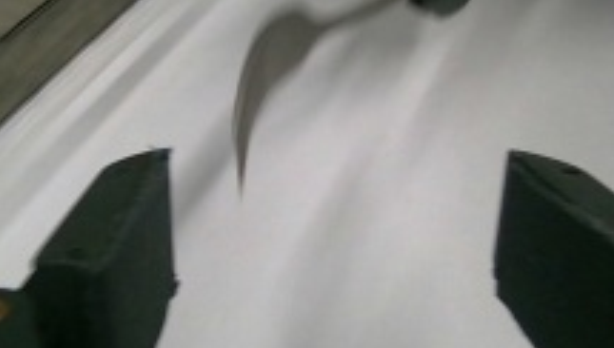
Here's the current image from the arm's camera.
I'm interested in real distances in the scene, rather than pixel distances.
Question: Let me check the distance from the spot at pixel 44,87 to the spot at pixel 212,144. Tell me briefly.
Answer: That's roughly 2.9 inches.

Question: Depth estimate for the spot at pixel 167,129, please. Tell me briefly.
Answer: Depth: 9.1 inches.

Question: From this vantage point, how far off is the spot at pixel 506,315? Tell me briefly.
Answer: 7.6 inches.

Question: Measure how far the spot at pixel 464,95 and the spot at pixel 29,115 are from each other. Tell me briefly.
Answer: It comes to 6.8 inches.

